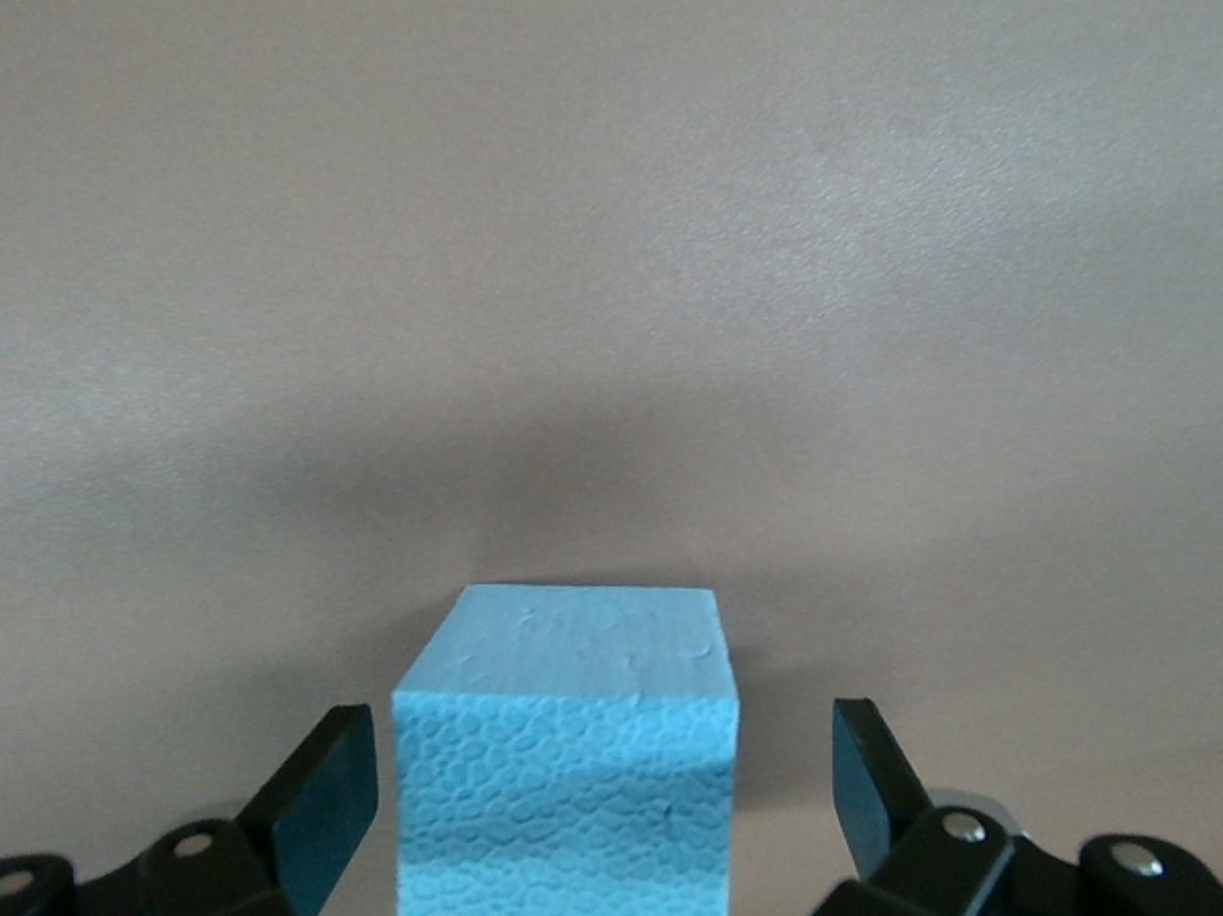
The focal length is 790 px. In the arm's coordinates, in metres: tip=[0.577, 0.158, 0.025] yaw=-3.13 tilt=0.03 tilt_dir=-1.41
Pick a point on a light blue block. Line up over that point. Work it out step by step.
Light blue block: pixel (566, 713)
Spot straight below the gripper: (604, 717)
Offset right in the picture ≈ -0.004 m
Offset up in the picture ≈ 0.015 m
Picture right, in the arm's axes = (cos(yaw), sin(yaw)) = (cos(-3.13), sin(-3.13)) = (-1.000, -0.012)
Picture up, in the arm's axes = (-sin(yaw), cos(yaw)) = (0.012, -1.000)
Move = offset right × picture right + offset up × picture up = -0.004 × (-1.000, -0.012) + 0.015 × (0.012, -1.000) = (0.004, -0.015) m
Goal = tip + move = (0.577, 0.158) + (0.004, -0.015) = (0.581, 0.143) m
Distance to move = √(0.004² + (-0.015)²) = 0.016 m
Lined up already (within 0.02 m)? 0.016 < 0.02, so yes
